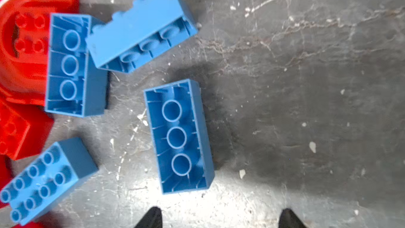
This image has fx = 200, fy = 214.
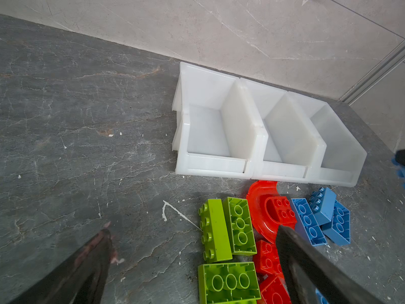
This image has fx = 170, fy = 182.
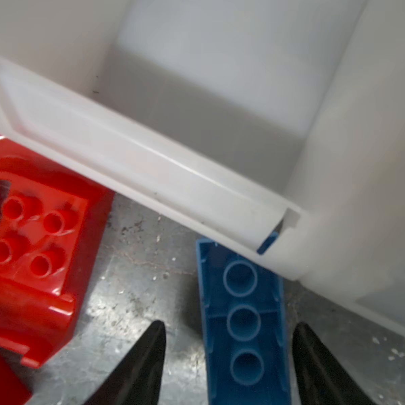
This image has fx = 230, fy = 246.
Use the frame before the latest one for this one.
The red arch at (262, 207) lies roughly 0.193 m from the fingertips.
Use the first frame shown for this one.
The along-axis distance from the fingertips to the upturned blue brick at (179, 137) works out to 0.045 m.
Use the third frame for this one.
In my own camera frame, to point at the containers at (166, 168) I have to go up.
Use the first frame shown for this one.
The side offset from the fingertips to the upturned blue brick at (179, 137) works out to 0.026 m to the left.
